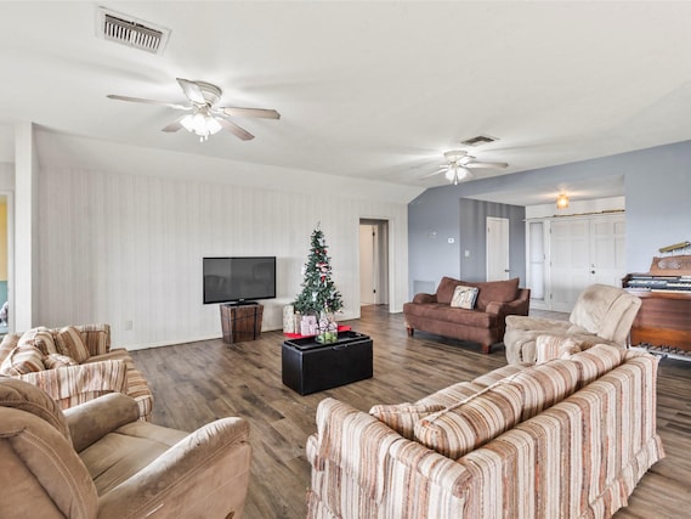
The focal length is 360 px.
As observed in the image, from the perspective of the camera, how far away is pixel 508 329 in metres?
3.82

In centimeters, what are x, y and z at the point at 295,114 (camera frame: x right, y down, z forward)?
(-48, -139, 344)

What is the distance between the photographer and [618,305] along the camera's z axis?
10.5 ft

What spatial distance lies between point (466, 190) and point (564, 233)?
8.71ft

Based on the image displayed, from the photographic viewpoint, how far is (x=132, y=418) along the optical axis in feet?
5.93

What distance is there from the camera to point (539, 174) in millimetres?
5876

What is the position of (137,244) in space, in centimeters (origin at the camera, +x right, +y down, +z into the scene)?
(-292, -21, 498)

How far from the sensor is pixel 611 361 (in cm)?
202

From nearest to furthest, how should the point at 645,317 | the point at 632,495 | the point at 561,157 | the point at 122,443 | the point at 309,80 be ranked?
the point at 122,443, the point at 632,495, the point at 309,80, the point at 645,317, the point at 561,157

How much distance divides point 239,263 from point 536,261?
21.7 feet

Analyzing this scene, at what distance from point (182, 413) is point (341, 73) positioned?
2948 mm

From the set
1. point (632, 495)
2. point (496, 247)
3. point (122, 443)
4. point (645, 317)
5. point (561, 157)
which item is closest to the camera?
point (122, 443)

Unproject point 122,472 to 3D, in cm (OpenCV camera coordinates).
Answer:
(-85, 81, 135)

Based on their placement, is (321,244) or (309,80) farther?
(321,244)

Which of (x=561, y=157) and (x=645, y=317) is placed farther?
(x=561, y=157)

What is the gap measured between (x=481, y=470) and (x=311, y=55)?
2468 millimetres

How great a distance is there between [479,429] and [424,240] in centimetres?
672

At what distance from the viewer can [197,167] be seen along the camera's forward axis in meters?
5.08

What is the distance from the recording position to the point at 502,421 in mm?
1329

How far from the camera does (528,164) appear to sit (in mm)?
5575

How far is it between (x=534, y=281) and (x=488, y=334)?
15.0ft

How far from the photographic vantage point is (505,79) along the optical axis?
2771 mm

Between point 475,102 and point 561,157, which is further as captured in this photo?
point 561,157
